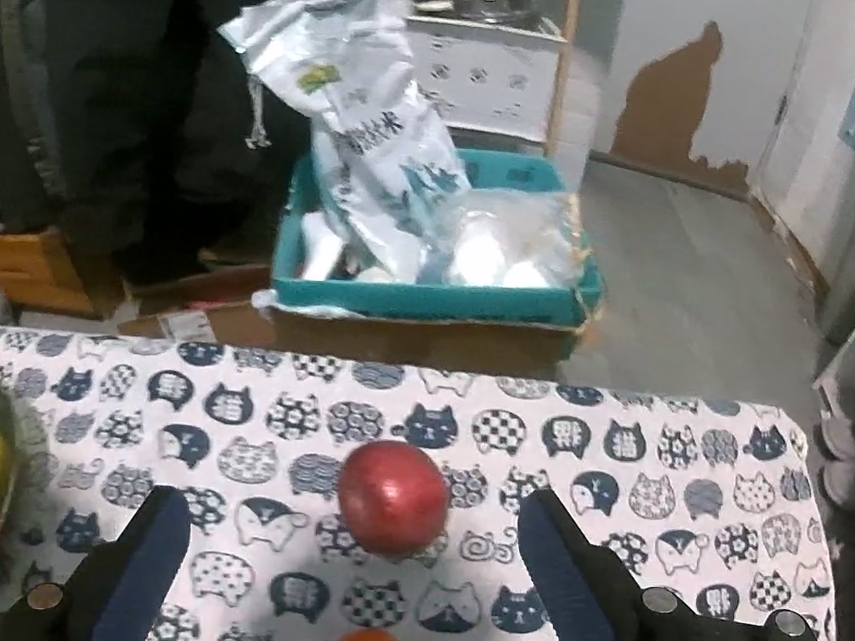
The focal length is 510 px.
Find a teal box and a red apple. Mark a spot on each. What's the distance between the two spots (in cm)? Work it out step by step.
Teal box: pixel (491, 169), depth ≈ 65.2 cm
Red apple: pixel (391, 487), depth ≈ 28.5 cm
Difference in the image plane ≈ 38.3 cm
Depth difference = 65.2 - 28.5 = 36.7 cm
Distance = sqrt(difference in the image plane^2 + depth difference^2) = sqrt(38.3^2 + 36.7^2) = 53.0 cm
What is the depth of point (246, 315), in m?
0.761
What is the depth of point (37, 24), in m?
0.401
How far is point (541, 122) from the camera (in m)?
0.630
